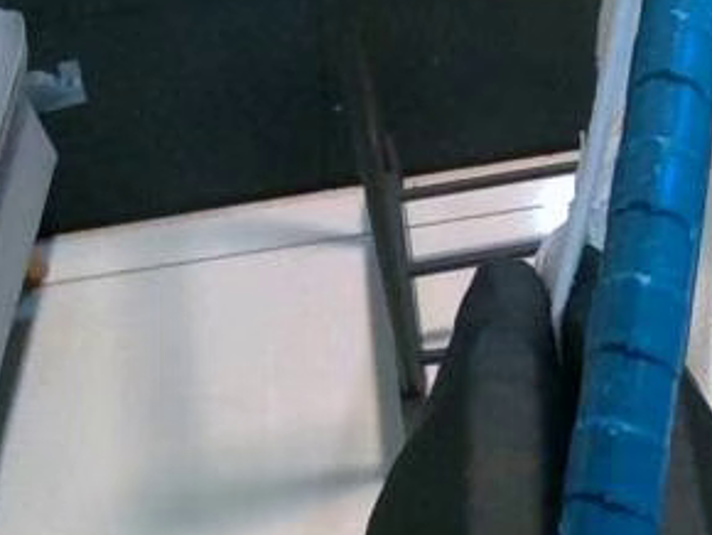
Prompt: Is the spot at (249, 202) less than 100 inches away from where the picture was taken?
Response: yes

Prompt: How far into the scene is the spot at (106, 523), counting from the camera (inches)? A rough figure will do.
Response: ~39 inches

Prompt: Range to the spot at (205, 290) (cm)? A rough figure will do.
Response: ~115 centimetres

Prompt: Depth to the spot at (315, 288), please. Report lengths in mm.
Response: ~1132 millimetres

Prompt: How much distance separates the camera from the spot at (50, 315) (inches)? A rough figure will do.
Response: ~46 inches

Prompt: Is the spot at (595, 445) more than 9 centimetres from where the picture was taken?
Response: no

